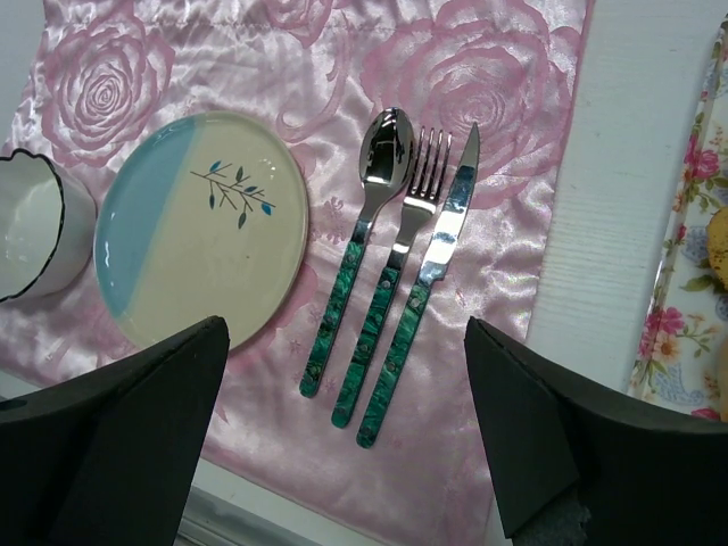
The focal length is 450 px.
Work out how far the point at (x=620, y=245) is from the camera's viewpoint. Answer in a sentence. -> The camera's distance to the point at (x=620, y=245) comes out to 27.3 cm.
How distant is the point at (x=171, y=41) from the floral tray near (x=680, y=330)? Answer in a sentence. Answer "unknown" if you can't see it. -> The vector from the floral tray near (x=680, y=330) to the point at (x=171, y=41) has a length of 46.7 cm.
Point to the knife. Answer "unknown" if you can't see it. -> (x=404, y=330)
